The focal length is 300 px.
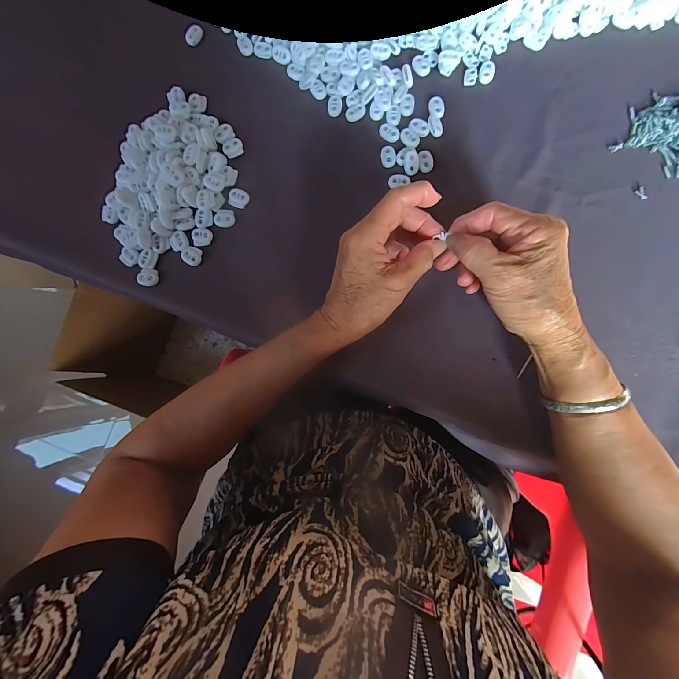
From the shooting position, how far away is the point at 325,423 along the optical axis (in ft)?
1.114

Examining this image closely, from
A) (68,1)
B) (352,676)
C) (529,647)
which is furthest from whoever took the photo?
(68,1)

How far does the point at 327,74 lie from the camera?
0.327m

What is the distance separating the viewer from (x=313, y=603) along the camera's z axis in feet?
0.539

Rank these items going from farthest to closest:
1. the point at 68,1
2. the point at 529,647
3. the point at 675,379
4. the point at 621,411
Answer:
the point at 68,1 → the point at 675,379 → the point at 621,411 → the point at 529,647

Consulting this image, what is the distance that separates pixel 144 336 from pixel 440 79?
775 mm

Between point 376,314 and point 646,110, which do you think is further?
point 646,110

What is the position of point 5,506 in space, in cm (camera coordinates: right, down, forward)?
(-108.0, 54.0, 97.1)

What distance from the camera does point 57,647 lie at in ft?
0.447

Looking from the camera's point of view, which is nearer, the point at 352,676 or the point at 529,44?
the point at 352,676

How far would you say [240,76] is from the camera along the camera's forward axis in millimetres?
344

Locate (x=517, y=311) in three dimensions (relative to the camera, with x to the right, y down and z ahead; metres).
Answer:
(0.134, -0.021, 0.225)

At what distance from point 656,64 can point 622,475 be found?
41.6cm

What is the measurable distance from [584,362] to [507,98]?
0.288m

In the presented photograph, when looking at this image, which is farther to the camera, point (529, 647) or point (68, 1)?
point (68, 1)

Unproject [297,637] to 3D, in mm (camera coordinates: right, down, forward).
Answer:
(-21, 149, 150)

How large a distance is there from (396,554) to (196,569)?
5.45 inches

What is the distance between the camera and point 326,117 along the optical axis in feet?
1.078

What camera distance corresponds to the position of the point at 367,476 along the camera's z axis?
27.1 cm

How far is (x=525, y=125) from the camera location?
1.033 feet

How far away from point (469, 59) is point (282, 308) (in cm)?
33.5

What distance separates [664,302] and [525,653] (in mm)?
324

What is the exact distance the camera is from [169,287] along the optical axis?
1.094 feet
